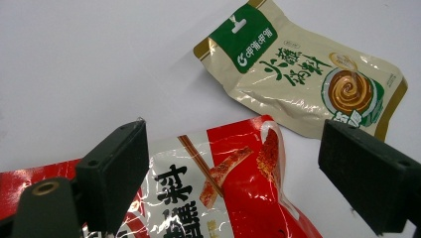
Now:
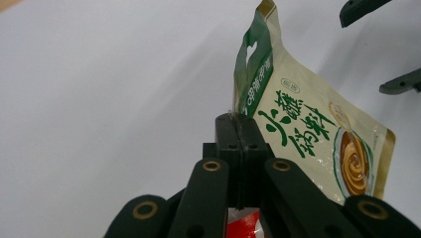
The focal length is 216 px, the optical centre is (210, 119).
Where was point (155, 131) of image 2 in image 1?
[183, 59]
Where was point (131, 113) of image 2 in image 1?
[165, 44]
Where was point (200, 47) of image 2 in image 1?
[228, 0]
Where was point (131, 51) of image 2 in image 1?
[169, 0]
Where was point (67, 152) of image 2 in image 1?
[112, 67]
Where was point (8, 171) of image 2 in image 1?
[69, 76]
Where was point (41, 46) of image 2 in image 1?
out of view
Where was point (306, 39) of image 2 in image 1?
out of view
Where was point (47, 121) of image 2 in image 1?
[99, 45]
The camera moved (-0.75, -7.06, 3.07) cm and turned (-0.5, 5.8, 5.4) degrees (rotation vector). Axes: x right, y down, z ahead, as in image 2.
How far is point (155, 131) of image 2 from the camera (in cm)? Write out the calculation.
Match in image 1: (183, 59)
Lens distortion: small
With the camera's turn undone = (183, 59) rotated by (0.5, -5.8, -5.4) degrees = (155, 60)
Parallax in y = 60 - 131 = -71 px
Pixels from centre = 60 - 119 = -59 px
Depth = (focal length * move down - pixels from centre * move ahead) / parallax = (216 * (-7.06) - (-59) * 3.07) / (-71) = (-1524.96 - (-181.13)) / (-71) = -1343.83 / (-71) = 18.9 cm
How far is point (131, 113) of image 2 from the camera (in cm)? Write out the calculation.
Match in image 1: (165, 44)
Lens distortion: small
With the camera's turn undone = (165, 44) rotated by (0.5, -5.8, -5.4) degrees = (134, 45)
Parallax in y = 45 - 113 = -68 px
Pixels from centre = 45 - 119 = -74 px
Depth = (focal length * move down - pixels from centre * move ahead) / parallax = (216 * (-7.06) - (-74) * 3.07) / (-68) = (-1524.96 - (-227.18)) / (-68) = -1297.78 / (-68) = 19.1 cm
